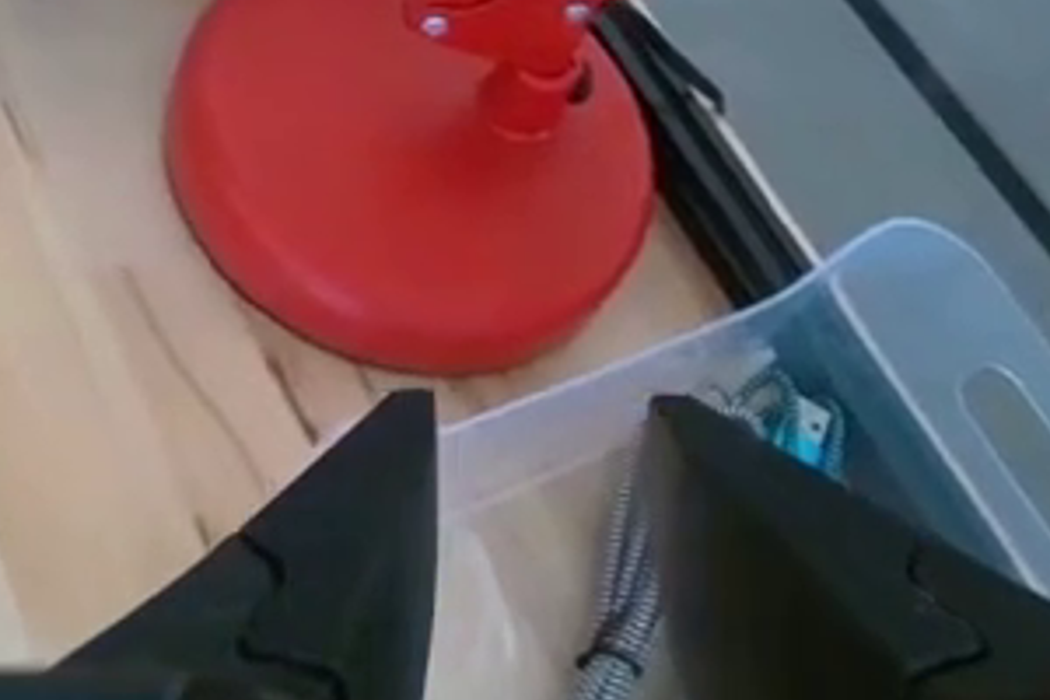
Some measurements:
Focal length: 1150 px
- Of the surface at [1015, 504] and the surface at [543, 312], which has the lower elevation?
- the surface at [543, 312]
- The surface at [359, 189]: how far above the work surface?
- approx. 2.5 cm
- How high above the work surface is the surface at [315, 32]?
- approx. 2.7 cm
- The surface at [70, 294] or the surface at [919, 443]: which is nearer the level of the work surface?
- the surface at [70, 294]
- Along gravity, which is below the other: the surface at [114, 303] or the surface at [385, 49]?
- the surface at [114, 303]
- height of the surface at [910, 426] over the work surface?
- approx. 3.8 cm
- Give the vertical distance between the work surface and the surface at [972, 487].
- approx. 4.3 cm
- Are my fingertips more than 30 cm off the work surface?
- no
